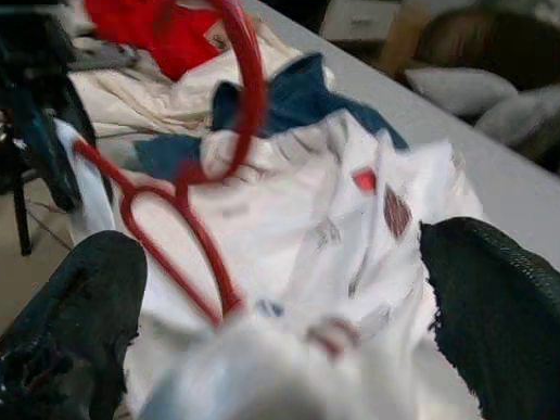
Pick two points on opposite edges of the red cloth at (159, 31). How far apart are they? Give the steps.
Real span ≈ 20.9 cm
Edge pixels: (85, 3), (217, 54)
Apparent span = √((217 - 85)² + (54 - 3)²) = 142 px
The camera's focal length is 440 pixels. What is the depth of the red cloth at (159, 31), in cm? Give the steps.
Depth = focal length × real span / apparent span = 440 × 20.9 / 142 = 64.8 cm
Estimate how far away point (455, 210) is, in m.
0.501
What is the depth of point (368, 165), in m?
0.444
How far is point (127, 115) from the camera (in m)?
0.556
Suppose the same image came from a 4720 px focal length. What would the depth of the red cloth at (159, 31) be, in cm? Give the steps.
Depth = focal length × real span / apparent span = 4720 × 20.9 / 142 = 694.7 cm
